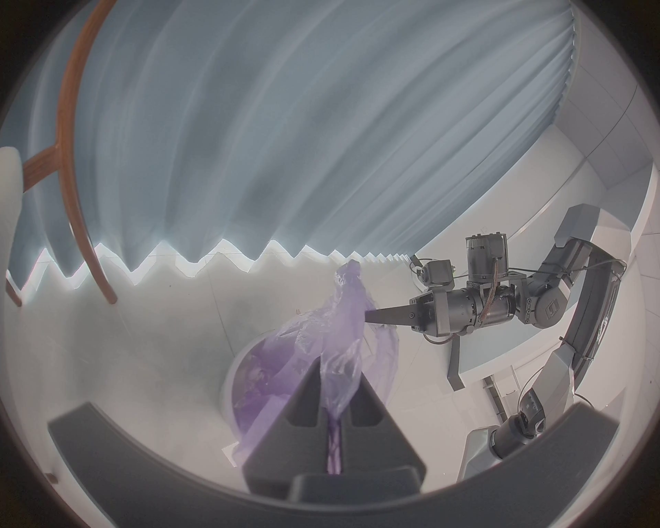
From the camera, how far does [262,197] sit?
1.565ft

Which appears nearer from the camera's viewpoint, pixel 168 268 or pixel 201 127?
pixel 201 127

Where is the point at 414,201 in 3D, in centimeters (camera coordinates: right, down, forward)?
(46.6, -34.5, 89.3)

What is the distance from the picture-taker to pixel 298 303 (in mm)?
672

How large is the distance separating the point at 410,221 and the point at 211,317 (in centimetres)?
117.4

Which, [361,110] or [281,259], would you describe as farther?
[281,259]

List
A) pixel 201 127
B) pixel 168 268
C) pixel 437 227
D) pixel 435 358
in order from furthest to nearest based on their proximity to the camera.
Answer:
pixel 437 227, pixel 435 358, pixel 168 268, pixel 201 127

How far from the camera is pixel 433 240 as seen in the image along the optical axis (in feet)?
6.34

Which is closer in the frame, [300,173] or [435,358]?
[300,173]

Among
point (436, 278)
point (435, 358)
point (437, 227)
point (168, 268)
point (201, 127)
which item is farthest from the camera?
point (437, 227)

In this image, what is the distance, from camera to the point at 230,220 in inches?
20.48

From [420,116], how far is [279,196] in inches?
20.23

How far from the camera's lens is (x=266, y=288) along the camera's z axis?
62.2 cm

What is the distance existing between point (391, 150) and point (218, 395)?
84.1 centimetres

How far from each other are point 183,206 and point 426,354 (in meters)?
1.43

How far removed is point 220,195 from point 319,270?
23.35 inches

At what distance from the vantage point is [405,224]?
1.10 metres

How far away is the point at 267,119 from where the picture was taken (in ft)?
0.96

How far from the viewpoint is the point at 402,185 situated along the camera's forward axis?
2.356 ft

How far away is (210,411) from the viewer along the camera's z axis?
0.29 meters

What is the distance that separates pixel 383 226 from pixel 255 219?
0.70 m

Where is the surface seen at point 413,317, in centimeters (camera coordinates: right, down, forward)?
(9.7, 6.1, 18.9)

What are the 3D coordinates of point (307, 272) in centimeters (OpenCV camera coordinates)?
(-10.0, 3.7, 81.9)
